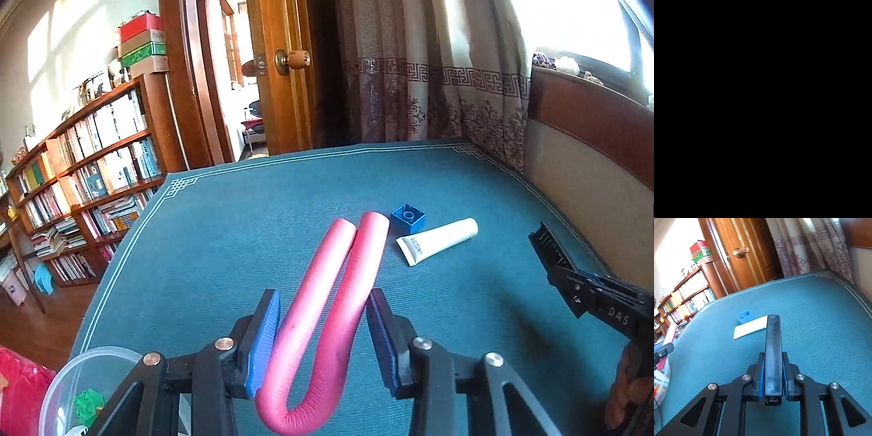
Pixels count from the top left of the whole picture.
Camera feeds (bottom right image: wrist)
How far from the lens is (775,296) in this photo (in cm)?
35.3

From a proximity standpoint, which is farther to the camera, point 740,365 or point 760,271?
point 760,271

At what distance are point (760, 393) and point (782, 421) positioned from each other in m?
0.078

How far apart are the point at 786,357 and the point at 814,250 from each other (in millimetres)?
520

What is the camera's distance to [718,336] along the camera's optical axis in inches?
11.77

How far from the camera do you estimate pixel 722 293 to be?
1.313 metres

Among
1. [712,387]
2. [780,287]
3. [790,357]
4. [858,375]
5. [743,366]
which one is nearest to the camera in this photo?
[712,387]

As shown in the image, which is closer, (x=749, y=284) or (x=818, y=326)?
(x=818, y=326)

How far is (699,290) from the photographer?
122.5cm

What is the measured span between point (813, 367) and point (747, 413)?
0.369 feet

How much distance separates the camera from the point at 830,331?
16.9 cm

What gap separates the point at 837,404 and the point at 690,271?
67.59 inches

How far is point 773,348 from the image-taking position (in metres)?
0.105

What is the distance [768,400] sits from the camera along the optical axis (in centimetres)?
7.7

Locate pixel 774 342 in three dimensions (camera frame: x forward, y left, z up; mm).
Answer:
(109, -11, -16)

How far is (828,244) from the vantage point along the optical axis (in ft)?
0.809

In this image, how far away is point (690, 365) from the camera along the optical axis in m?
0.247

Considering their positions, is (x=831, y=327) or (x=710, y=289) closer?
(x=831, y=327)

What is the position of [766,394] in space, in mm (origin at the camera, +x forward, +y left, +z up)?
(76, -2, -52)

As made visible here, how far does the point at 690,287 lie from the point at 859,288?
1.705 m

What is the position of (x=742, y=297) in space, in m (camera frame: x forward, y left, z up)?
(0.468, 0.087, 0.127)

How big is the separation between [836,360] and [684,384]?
32.1cm

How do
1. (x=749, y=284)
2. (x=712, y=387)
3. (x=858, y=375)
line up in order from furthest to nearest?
(x=749, y=284), (x=858, y=375), (x=712, y=387)
